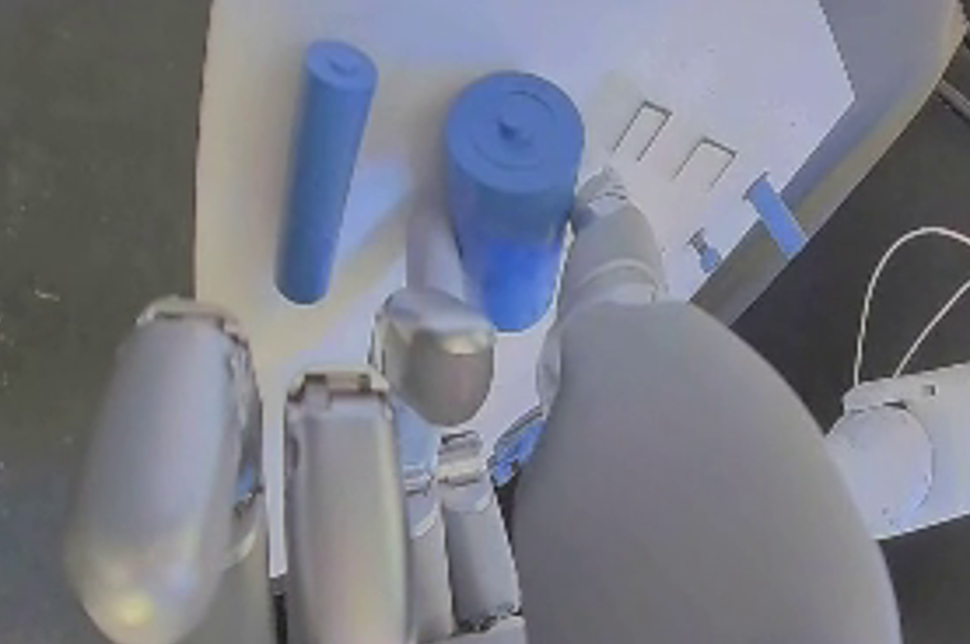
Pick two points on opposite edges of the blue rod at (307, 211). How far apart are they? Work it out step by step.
Real span ≈ 4.9 cm
Edge pixels: (287, 300), (346, 48)
Span in the image = √((346 − 287)² + (300 − 48)²) = 259 px
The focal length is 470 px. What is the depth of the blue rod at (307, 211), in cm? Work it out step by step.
Depth = focal length × real span / span in the image = 470 × 4.9 / 259 = 8.9 cm
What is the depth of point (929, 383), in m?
0.33
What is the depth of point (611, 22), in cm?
11.8
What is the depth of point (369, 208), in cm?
11.7
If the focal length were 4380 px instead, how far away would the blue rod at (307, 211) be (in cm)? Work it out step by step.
Depth = focal length × real span / span in the image = 4380 × 4.9 / 259 = 82.9 cm
